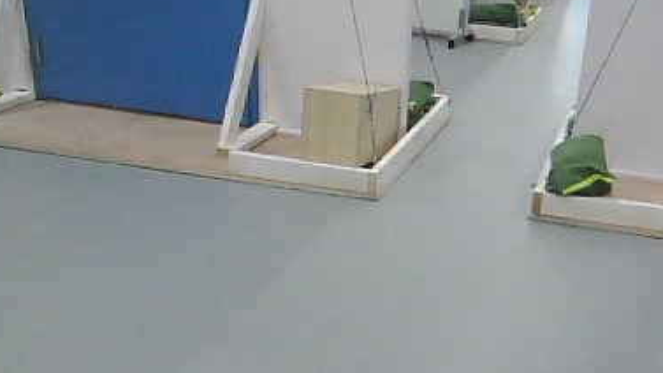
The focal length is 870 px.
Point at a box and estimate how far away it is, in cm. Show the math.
Location: (338, 122)
Opposite edges: (353, 83), (353, 166)
Apparent span = 166 - 83 = 83 px
True span ~ 27.1 cm
Distance = focal length * true span / apparent span = 870 * 27.1 / 83 = 284.1 cm
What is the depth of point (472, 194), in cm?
293.4
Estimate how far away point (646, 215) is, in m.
2.676
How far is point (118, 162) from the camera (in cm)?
303.1
